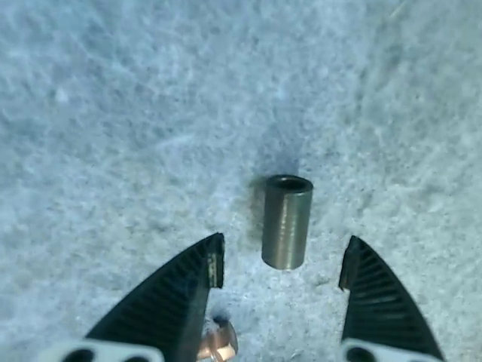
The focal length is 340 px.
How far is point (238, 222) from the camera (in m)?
0.140
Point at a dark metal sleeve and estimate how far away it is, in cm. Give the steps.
Location: (288, 221)
Endpoints: (279, 269), (290, 175)
Span in the image = sqrt((290 - 279)^2 + (269 - 175)^2) = 95 px
Actual span ≈ 3.7 cm
Depth = focal length * actual span / span in the image = 340 * 3.7 / 95 = 13.2 cm
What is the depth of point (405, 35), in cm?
12.4
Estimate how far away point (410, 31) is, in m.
0.124
